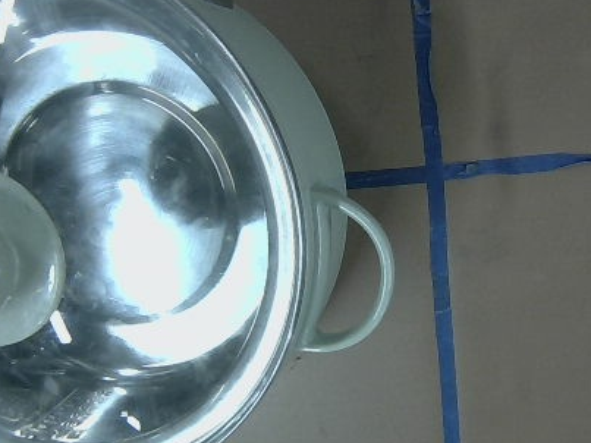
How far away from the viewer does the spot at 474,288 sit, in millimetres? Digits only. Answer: 393
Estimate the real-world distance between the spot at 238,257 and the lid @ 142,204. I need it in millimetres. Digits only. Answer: 55
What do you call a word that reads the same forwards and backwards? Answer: A word that reads the same in both directions is called a palindrome.
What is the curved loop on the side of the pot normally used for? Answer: It's a handle for gripping and lifting the pot.
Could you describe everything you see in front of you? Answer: A pale green pot with a shiny metal lid fills the left side of the view, with a rounded pale knob on the lid and a loop handle on the pot's right side. It sits on a plain brownish surface marked with strips of blue tape that cross to the right of the pot.
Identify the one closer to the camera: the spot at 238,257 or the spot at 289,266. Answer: spot at 289,266
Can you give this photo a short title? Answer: Lidded Pot Beside Crossed Blue Tape
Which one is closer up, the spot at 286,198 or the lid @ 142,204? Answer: spot at 286,198
